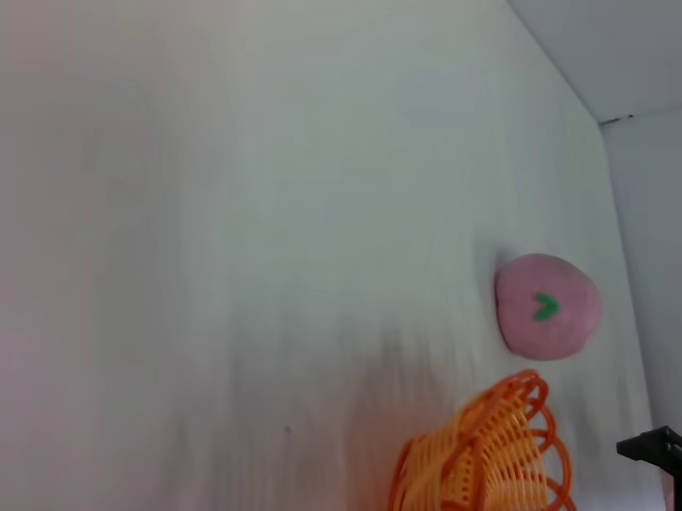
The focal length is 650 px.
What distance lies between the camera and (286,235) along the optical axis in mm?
218

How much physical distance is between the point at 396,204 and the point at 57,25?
0.548ft

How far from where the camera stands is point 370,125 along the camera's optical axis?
0.932 feet

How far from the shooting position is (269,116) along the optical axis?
0.732 ft

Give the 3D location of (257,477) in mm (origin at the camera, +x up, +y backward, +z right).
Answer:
(-62, -185, -22)

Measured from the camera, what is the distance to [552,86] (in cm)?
59.4

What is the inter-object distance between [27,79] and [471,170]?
276 mm

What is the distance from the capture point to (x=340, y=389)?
228 mm

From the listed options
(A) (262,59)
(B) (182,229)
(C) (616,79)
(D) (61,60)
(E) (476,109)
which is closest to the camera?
(D) (61,60)

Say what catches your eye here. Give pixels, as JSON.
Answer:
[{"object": "basket", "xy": [501, 430]}]

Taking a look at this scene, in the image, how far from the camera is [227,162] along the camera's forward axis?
200 millimetres

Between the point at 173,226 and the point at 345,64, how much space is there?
0.13 meters

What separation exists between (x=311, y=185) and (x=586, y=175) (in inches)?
19.22

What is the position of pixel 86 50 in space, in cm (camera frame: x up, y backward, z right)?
(5.2, -16.4, -6.2)

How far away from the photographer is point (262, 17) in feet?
0.76

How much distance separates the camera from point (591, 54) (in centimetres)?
59.6

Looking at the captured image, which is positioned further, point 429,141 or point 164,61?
point 429,141

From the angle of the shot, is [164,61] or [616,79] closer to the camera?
[164,61]
